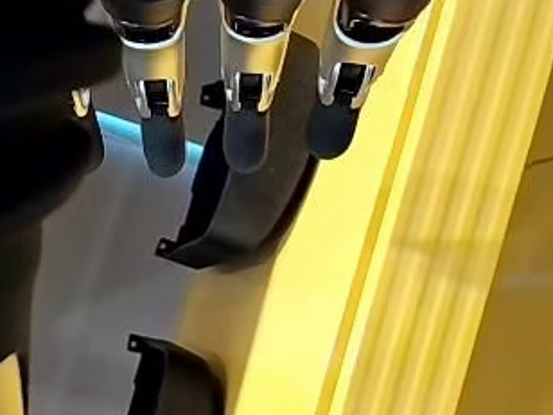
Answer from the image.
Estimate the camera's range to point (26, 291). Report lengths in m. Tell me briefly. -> Along the camera's viewing axis, point (26, 291) is 0.062 meters out.
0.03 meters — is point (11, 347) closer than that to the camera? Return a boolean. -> false
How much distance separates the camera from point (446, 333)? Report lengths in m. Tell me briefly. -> The distance from the camera to point (446, 333) is 0.151 meters.
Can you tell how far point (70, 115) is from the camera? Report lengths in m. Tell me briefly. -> In this image, the depth of point (70, 115) is roughly 0.060 meters.
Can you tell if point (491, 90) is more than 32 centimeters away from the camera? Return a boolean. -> false
